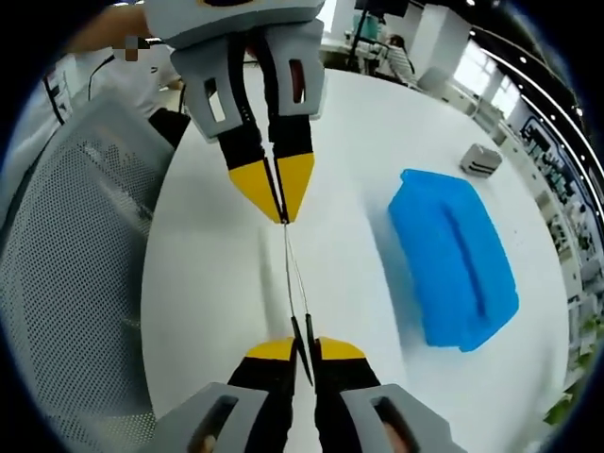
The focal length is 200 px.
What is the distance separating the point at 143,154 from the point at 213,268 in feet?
0.60

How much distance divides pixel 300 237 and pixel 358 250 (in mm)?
53

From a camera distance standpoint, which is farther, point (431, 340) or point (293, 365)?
point (431, 340)

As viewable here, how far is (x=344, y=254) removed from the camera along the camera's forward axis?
0.567 feet

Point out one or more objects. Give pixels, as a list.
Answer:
- tweezers (309, 332)

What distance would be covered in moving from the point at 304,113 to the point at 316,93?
0.042 ft

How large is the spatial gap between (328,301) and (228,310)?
0.08m

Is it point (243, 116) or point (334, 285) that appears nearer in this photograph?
point (243, 116)

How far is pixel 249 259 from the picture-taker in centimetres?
16.2

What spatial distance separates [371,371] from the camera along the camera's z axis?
0.06 metres

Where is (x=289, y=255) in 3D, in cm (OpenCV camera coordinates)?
(-1.3, 1.2, 16.7)

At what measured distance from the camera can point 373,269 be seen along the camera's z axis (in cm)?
16.9

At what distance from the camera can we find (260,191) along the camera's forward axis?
0.11 metres

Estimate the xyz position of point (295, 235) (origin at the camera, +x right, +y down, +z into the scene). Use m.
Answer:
(-0.008, -0.005, 0.176)

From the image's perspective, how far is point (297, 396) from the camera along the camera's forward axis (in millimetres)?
114

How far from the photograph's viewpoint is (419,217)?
0.15 meters

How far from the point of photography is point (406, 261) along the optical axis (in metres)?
0.18

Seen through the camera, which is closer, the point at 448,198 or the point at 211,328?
the point at 211,328
